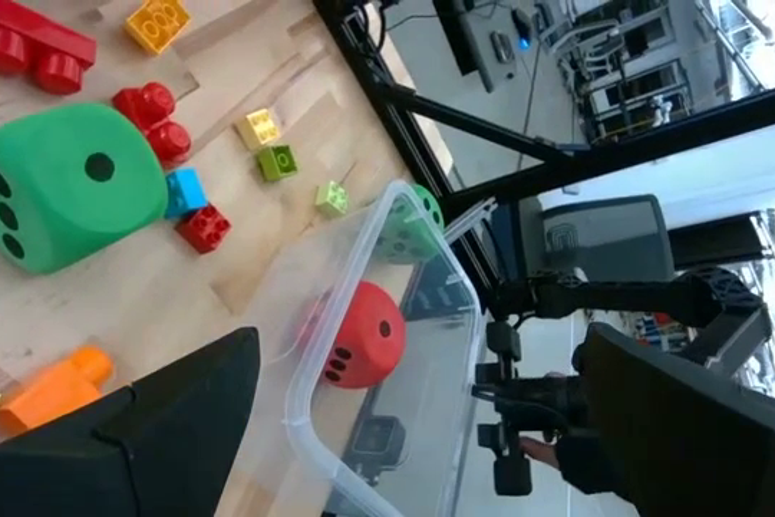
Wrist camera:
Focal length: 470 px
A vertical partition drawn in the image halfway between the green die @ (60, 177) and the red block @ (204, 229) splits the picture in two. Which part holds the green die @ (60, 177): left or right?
Left.
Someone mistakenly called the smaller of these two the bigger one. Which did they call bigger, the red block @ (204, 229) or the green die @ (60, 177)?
The red block.
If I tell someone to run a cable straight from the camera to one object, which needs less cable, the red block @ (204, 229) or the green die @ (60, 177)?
The green die.
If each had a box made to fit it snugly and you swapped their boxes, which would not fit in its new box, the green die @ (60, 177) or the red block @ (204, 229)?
The green die.
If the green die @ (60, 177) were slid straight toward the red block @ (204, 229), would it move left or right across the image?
Right.
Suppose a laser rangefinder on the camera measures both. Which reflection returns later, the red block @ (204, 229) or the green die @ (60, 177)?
The red block.
